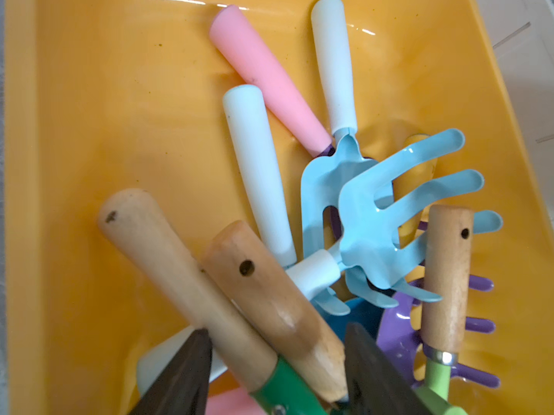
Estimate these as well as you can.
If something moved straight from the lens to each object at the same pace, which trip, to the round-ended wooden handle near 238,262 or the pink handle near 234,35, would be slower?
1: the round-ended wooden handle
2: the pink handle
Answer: 2: the pink handle
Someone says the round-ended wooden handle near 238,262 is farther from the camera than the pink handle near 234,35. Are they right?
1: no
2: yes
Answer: 1: no
